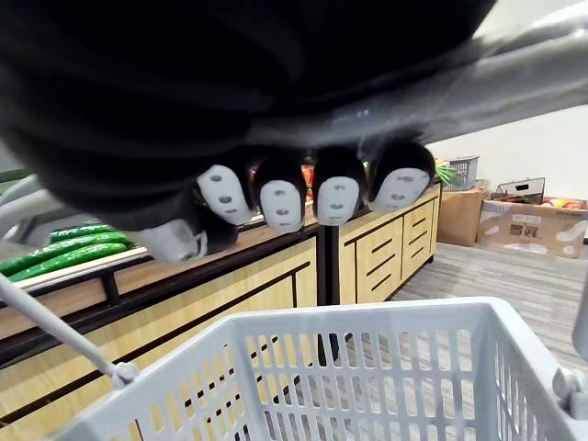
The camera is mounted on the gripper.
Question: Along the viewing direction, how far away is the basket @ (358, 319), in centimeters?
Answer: Looks like 25.3 cm.

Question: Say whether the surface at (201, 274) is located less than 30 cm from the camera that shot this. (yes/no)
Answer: No

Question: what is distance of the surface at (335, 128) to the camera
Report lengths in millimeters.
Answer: Around 72 mm.

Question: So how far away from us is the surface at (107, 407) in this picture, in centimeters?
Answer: The camera is 20.5 cm from the surface at (107, 407).

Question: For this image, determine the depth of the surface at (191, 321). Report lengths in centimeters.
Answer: Looks like 64.1 cm.

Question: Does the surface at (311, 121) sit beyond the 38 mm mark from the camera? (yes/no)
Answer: Yes

